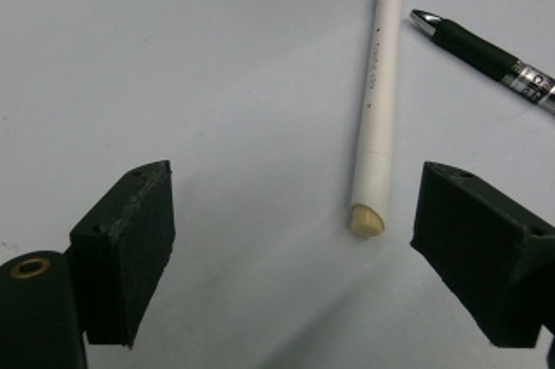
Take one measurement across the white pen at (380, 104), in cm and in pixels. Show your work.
True size ≈ 1.2 cm
Opposite edges: (365, 102), (394, 106)
Size in the image = √((394 - 365)² + (106 - 102)²) = 29 px
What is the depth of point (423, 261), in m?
0.133
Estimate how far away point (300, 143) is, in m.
0.153
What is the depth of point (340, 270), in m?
0.129
